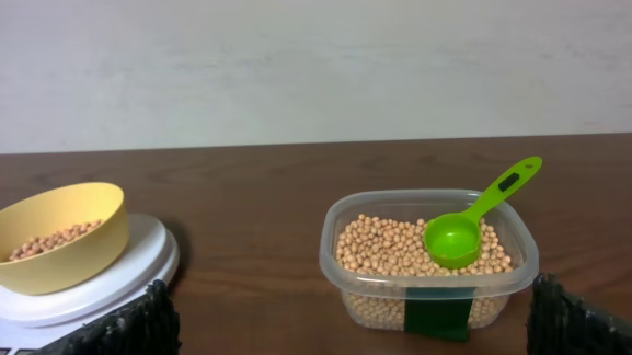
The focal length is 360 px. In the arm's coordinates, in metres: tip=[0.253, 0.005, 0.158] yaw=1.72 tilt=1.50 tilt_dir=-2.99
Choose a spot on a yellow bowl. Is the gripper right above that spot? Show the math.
Yellow bowl: pixel (84, 202)
Where the gripper would land: below the picture
Error right in the picture ≈ -0.268 m
Error up in the picture ≈ 0.234 m
Picture right, in the arm's axes = (cos(yaw), sin(yaw)) = (cos(1.72), sin(1.72)) = (-0.149, 0.989)
Picture up, in the arm's axes = (-sin(yaw), cos(yaw)) = (-0.989, -0.149)
Move = error right · picture right + error up · picture up = -0.268 · (-0.149, 0.989) + 0.234 · (-0.989, -0.149) = (-0.191, -0.300) m
New position = tip + move = (0.253, 0.005) + (-0.191, -0.300) = (0.062, -0.295) m
Distance to move = √((-0.191)² + (-0.300)²) = 0.356 m
Lined up (within 0.02 m)? 0.356 ≥ 0.02, so no
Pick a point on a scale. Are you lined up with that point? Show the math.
Scale: pixel (41, 317)
Where the gripper would land: below the picture
Error right in the picture ≈ -0.247 m
Error up in the picture ≈ 0.125 m
Picture right, in the arm's axes = (cos(yaw), sin(yaw)) = (cos(1.72), sin(1.72)) = (-0.149, 0.989)
Picture up, in the arm's axes = (-sin(yaw), cos(yaw)) = (-0.989, -0.149)
Move = error right · picture right + error up · picture up = -0.247 · (-0.149, 0.989) + 0.125 · (-0.989, -0.149) = (-0.087, -0.263) m
New position = tip + move = (0.253, 0.005) + (-0.087, -0.263) = (0.166, -0.258) m
Distance to move = √((-0.087)² + (-0.263)²) = 0.277 m
Lined up (within 0.02 m)? 0.277 ≥ 0.02, so no
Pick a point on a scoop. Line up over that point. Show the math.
Scoop: pixel (452, 232)
Where the gripper would land: below the picture
Error right in the picture ≈ 0.079 m
Error up in the picture ≈ 0.173 m
Picture right, in the arm's axes = (cos(yaw), sin(yaw)) = (cos(1.72), sin(1.72)) = (-0.149, 0.989)
Picture up, in the arm's axes = (-sin(yaw), cos(yaw)) = (-0.989, -0.149)
Move = error right · picture right + error up · picture up = 0.079 · (-0.149, 0.989) + 0.173 · (-0.989, -0.149) = (-0.183, 0.052) m
New position = tip + move = (0.253, 0.005) + (-0.183, 0.052) = (0.070, 0.057) m
Distance to move = √((-0.183)² + 0.052²) = 0.190 m
Lined up before the move (within 0.02 m)? 0.190 ≥ 0.02, so no
